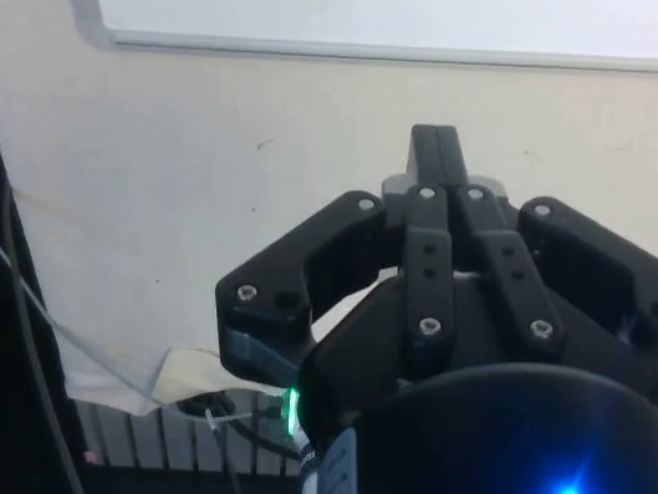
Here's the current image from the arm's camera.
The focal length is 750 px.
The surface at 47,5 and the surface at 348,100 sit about 23 cm from each other.
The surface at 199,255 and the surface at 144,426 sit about 33 cm from each other.
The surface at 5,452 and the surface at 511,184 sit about 79 cm from each other.
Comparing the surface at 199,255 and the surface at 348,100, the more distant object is the surface at 199,255.
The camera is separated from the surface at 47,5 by 57 cm.
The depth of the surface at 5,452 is 105 cm.
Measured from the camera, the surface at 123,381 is 88 cm away.
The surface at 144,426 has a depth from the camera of 97 cm.
